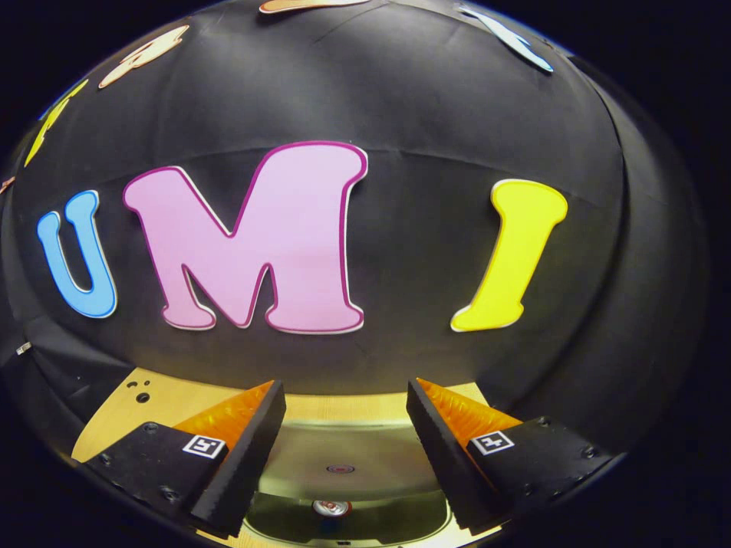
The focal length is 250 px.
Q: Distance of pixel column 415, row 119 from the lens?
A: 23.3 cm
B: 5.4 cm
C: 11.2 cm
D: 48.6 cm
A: A
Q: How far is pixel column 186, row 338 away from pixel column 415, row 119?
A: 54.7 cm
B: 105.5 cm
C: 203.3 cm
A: A
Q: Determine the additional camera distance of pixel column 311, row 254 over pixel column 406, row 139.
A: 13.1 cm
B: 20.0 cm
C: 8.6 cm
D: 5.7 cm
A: D
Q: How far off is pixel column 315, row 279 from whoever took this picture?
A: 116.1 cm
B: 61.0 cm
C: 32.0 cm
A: C
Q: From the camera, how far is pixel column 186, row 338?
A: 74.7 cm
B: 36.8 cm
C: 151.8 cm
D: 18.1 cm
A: B
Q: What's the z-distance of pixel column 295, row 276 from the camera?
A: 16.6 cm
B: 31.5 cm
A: B
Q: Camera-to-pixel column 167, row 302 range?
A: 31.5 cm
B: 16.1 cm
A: A
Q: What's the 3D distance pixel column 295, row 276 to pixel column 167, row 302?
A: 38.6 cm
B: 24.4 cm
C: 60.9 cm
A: B
